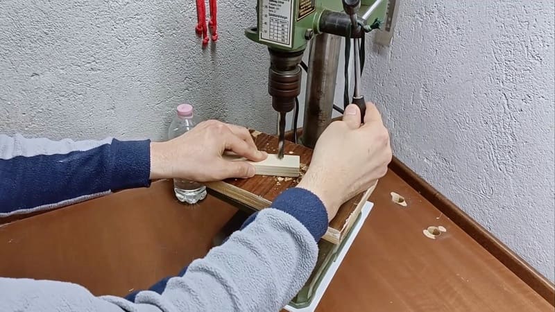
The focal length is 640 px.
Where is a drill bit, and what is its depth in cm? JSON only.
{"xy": [281, 134], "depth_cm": 119.8}
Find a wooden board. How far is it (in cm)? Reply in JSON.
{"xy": [275, 185], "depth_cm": 116.3}
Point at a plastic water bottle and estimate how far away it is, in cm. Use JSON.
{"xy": [175, 131], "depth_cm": 143.6}
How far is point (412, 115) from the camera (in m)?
1.495
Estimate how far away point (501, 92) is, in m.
1.262
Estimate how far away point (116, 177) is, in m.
1.181
